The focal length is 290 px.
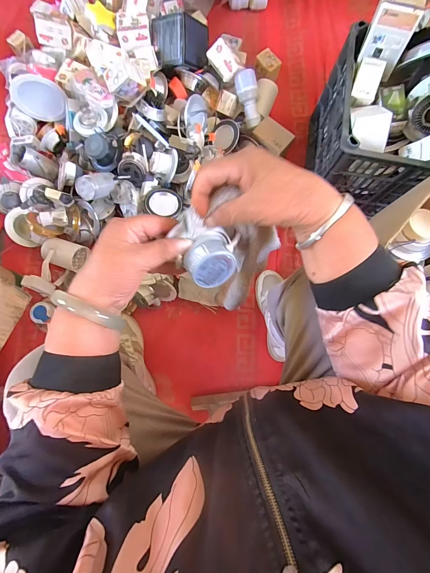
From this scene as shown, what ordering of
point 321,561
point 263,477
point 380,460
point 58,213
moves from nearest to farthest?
point 321,561 → point 380,460 → point 263,477 → point 58,213

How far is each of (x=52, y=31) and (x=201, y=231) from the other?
0.917m

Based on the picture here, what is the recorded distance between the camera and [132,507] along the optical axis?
0.223m

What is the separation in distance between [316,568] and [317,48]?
1361mm

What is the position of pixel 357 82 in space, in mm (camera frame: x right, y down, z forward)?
(318, -455, 641)

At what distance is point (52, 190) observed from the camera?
741 mm

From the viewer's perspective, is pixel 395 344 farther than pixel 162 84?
No

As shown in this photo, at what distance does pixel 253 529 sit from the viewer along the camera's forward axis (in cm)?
18.3

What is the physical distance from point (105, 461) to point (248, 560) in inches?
5.85

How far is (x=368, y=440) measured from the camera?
208 millimetres

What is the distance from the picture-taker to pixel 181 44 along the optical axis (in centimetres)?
77.0

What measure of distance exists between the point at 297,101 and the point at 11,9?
1043 mm

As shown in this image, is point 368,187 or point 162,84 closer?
point 368,187

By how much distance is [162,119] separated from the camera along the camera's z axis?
0.759 meters

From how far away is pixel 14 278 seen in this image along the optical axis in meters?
0.753

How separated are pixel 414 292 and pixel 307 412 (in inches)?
5.44

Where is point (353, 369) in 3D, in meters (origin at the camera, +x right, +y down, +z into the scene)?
(0.142, 0.086, 0.296)

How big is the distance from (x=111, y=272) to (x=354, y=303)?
22.6 cm

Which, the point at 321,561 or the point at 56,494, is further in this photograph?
the point at 56,494

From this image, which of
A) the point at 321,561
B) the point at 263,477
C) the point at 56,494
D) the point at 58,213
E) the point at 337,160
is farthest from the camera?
the point at 58,213

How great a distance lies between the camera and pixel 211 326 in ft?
2.632

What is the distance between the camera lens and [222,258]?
286mm

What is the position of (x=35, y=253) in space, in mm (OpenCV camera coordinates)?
(-508, -92, 813)
